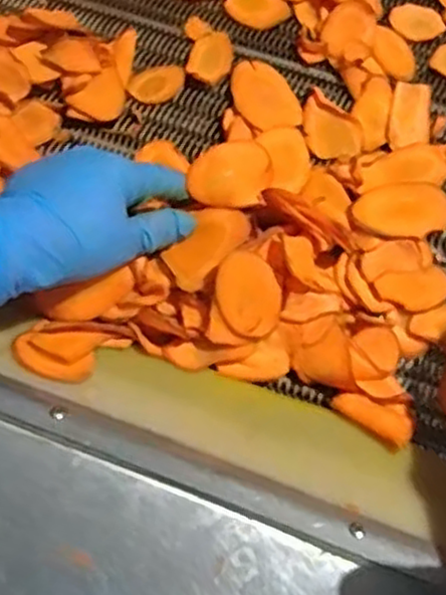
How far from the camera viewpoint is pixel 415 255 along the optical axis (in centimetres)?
45.9

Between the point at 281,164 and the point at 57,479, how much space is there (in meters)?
0.236

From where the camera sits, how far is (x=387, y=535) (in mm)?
362

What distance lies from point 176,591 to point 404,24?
0.430m

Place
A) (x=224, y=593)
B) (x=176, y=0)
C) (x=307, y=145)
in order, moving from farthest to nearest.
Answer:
(x=176, y=0) → (x=307, y=145) → (x=224, y=593)

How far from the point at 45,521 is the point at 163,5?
0.396m

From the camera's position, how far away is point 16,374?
400 mm

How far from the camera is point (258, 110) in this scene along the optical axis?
1.667 feet

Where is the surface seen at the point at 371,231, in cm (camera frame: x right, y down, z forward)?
(9.7, -4.4, 45.9)

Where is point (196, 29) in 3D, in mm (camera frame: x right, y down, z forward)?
(-21, -211, 540)

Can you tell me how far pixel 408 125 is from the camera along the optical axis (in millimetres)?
496

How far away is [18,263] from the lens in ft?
1.182

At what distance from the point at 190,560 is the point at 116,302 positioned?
0.484 ft

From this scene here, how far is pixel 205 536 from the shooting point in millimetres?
360

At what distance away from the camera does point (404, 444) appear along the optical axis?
405 mm

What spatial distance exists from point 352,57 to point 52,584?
0.392 metres

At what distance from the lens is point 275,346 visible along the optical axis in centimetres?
44.7

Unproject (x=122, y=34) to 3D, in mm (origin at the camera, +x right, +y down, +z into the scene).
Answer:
(-78, -203, 533)

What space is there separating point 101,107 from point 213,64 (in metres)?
0.091

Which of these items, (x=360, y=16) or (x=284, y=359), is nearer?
(x=284, y=359)

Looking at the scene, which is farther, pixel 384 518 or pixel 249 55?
pixel 249 55

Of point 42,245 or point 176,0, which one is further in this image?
point 176,0

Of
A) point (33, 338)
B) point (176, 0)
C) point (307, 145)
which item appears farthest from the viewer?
point (176, 0)
